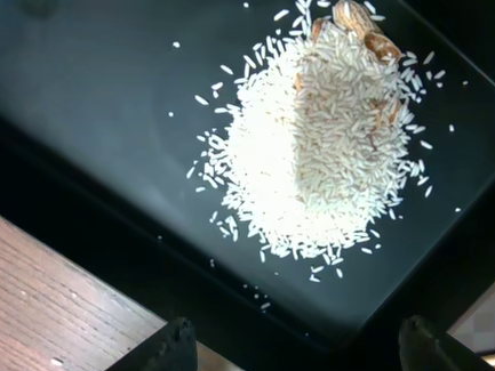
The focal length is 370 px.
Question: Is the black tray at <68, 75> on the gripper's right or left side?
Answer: Looks like left.

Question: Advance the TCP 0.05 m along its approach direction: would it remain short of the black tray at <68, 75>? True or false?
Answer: true

